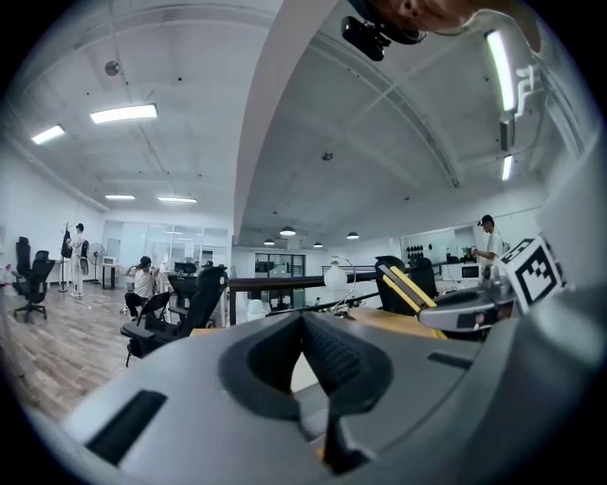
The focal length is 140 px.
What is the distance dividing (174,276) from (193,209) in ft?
12.294

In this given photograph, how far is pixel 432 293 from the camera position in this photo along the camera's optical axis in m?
1.452

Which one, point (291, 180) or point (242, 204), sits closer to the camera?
point (242, 204)

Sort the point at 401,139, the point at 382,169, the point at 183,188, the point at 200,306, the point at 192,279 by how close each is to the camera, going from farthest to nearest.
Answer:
the point at 183,188 > the point at 382,169 > the point at 401,139 > the point at 192,279 > the point at 200,306

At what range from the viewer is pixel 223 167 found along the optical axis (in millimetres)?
3241

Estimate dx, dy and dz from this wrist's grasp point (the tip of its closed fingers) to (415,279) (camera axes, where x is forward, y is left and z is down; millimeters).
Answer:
(1382, -1422, 425)

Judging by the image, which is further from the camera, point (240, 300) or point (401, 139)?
point (240, 300)

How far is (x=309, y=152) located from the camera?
105.24 inches

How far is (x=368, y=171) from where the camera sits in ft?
10.292

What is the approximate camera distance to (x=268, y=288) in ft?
2.861

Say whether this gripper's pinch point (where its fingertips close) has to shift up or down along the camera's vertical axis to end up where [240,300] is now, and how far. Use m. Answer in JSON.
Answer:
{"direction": "down", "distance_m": 1.463}

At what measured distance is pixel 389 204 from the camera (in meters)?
4.445

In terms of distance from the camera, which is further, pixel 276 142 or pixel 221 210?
pixel 221 210

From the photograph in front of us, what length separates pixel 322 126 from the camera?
2070mm

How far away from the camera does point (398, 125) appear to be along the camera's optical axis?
1.809 m

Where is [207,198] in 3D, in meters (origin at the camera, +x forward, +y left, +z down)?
(4.376, 3.347, -1.542)

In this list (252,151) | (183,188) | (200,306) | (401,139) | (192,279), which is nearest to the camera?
(200,306)

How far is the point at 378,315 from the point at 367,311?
0.120 m

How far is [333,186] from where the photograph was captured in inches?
148.66

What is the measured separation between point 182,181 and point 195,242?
1.988m

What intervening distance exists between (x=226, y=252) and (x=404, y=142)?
18.952 ft

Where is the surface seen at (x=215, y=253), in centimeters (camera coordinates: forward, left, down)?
(442.9, 295.0, 38.8)

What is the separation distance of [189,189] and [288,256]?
511.8 cm

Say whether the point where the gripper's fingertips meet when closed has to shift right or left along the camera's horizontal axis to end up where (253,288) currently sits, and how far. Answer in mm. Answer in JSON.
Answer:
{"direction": "left", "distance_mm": 307}

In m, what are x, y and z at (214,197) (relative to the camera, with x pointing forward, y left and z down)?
(4.428, 3.062, -1.566)

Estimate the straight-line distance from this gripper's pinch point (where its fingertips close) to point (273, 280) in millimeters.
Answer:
826

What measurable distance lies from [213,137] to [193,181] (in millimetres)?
1918
